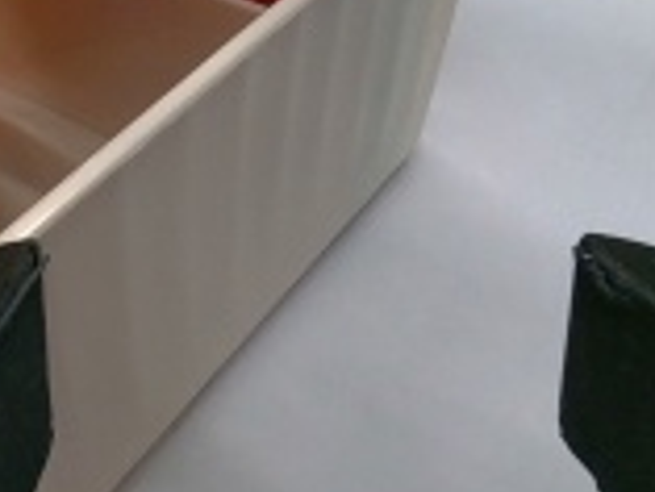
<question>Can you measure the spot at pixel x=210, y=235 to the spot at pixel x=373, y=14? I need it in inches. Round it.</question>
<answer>2 inches.</answer>
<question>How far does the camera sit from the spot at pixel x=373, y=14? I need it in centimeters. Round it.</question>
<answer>16 centimeters.</answer>
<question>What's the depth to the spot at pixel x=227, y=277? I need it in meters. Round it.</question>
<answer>0.16 meters.</answer>
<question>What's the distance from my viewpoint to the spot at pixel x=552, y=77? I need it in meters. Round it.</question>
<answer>0.28 meters.</answer>
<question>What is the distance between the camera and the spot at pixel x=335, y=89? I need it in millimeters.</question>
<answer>166 millimeters.</answer>
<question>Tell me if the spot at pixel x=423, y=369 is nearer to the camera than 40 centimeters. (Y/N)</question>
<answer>Y.</answer>
